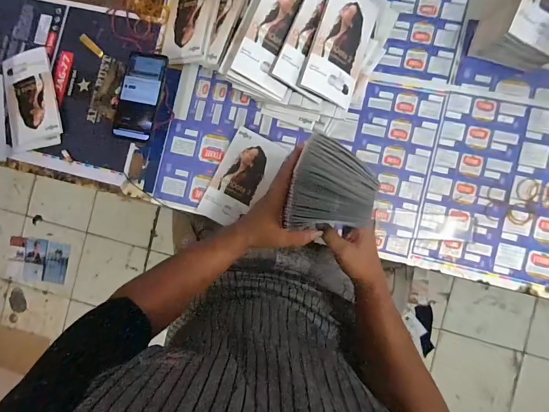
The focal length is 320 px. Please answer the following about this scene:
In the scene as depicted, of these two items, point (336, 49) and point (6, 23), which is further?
point (6, 23)

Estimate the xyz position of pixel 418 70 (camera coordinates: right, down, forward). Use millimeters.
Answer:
(251, -239, 592)

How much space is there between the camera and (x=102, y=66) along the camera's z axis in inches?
23.39

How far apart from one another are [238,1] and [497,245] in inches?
24.01

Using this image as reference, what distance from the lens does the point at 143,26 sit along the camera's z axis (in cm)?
59.7

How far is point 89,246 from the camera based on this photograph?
1.339 meters

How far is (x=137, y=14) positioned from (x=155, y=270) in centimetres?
50.5

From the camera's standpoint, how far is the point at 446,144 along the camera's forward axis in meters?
0.592

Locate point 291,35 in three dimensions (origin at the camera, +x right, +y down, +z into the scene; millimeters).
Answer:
(24, -271, 509)

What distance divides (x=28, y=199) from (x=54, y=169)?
101.3cm

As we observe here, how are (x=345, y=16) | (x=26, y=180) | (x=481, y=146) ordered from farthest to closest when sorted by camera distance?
(x=26, y=180) → (x=481, y=146) → (x=345, y=16)

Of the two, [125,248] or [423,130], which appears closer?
[423,130]

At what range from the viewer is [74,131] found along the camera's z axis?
59.1 centimetres

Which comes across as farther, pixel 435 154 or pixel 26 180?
pixel 26 180

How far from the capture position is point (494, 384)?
1301 mm

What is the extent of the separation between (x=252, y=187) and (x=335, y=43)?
0.900ft

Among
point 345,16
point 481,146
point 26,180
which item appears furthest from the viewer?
point 26,180

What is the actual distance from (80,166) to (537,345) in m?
1.609

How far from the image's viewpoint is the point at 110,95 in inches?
22.21

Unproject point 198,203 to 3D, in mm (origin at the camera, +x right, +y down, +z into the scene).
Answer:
(-146, -4, 585)

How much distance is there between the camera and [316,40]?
0.512 meters

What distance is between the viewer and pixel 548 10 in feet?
1.702

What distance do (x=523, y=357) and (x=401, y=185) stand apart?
3.769ft
